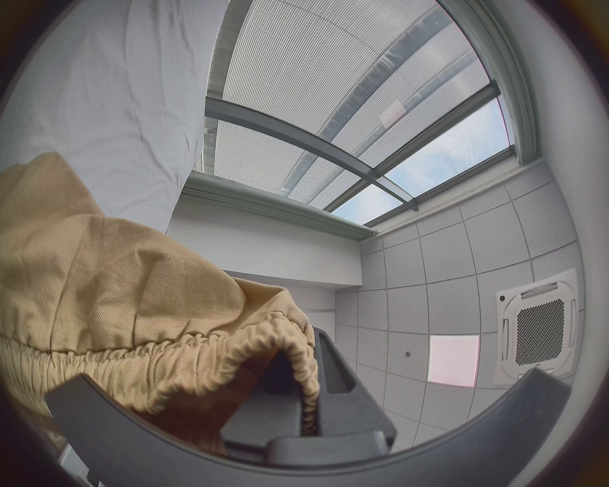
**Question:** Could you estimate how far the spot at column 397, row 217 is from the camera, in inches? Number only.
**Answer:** 90

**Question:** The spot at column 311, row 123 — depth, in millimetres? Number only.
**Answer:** 1154

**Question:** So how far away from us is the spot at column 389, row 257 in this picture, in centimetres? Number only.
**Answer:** 232

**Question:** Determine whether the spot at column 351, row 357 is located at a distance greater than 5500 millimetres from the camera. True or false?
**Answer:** false

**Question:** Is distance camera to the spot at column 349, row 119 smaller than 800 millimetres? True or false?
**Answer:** false

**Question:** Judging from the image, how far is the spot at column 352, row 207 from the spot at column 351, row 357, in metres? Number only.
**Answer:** 2.52

